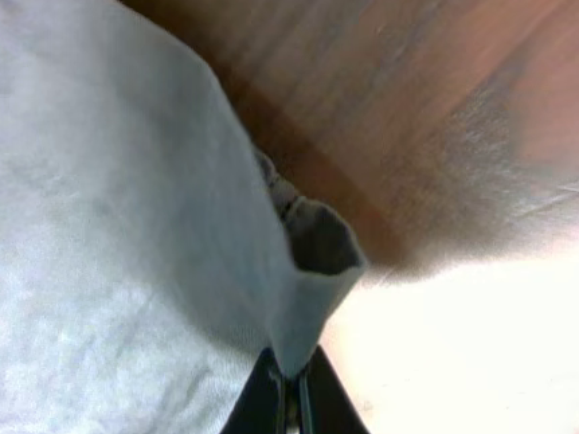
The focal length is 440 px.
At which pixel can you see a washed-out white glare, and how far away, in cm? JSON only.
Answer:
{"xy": [509, 344], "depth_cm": 11.1}

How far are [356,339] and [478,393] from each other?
0.036m

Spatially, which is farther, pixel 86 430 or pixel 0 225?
pixel 86 430

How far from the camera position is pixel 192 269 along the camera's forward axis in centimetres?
13.0

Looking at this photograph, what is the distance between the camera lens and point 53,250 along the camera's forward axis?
14.4cm

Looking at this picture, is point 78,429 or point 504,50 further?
point 78,429

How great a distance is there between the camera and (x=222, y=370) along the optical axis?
13.9 cm

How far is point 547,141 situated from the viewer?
0.309 ft

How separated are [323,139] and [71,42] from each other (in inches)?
2.86

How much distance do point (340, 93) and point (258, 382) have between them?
66 mm

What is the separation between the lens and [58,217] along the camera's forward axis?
139 mm

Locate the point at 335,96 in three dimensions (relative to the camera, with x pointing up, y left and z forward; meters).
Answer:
(0.029, -0.011, 0.104)

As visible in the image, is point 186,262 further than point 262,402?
Yes

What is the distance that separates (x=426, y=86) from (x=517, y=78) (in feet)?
0.061

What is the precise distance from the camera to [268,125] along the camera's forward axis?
111 millimetres

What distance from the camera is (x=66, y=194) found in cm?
13.5

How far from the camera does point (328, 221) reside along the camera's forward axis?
0.111m

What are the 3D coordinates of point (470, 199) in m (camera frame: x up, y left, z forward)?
(0.004, -0.043, 0.102)
